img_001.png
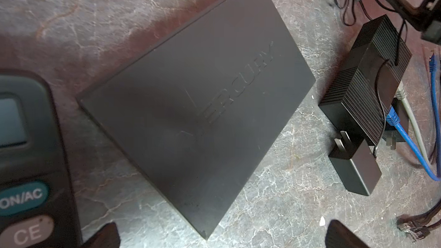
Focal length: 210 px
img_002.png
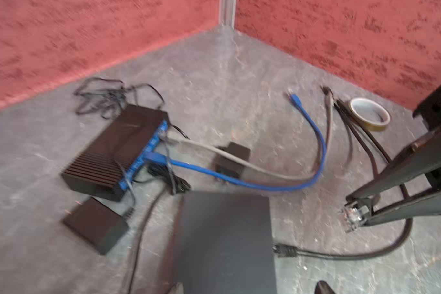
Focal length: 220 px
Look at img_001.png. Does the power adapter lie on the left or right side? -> Right.
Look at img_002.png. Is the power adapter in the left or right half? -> Left.
